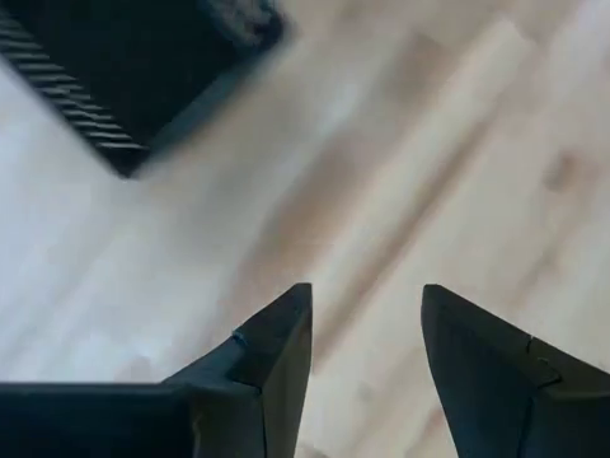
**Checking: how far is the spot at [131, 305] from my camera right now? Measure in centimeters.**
Somewhere near 25.8cm.

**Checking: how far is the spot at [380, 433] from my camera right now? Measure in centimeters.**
Somewhere near 28.6cm.

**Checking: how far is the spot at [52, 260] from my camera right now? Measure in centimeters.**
Somewhere near 25.0cm.

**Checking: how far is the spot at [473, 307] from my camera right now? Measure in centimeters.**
Somewhere near 8.8cm.

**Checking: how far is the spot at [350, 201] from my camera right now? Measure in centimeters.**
Somewhere near 27.0cm.

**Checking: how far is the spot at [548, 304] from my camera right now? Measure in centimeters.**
Somewhere near 29.4cm.

